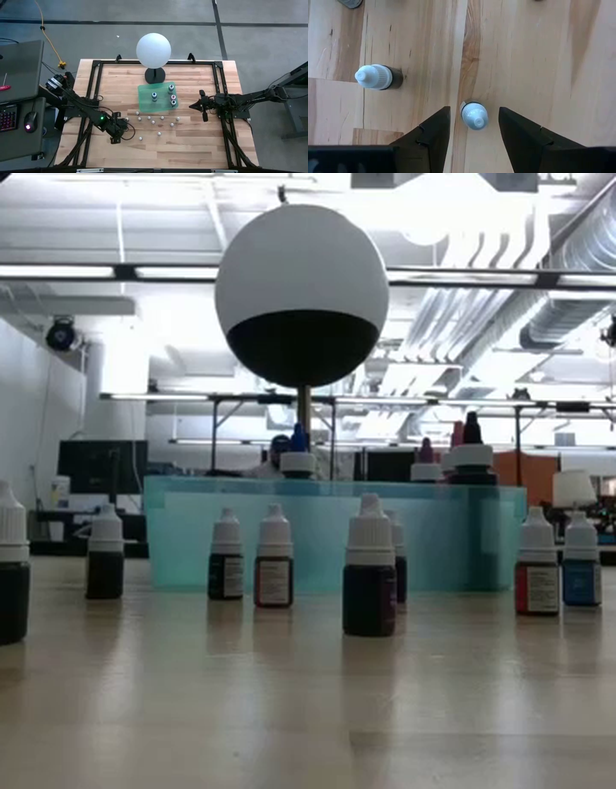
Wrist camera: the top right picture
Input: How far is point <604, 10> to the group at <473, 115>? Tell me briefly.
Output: ~0.162 m
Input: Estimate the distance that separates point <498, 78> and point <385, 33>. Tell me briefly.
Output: I get 0.106 m.
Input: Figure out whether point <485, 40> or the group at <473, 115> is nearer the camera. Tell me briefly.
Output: I'd say the group at <473, 115>.
